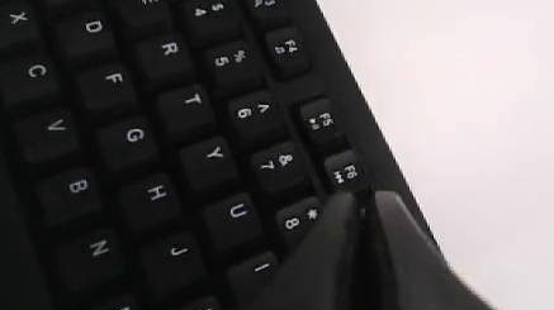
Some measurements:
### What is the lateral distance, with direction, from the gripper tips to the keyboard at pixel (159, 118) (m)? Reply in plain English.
Approximately 0.060 meters left.

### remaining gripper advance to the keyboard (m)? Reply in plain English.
About 0.077 meters, forward only.

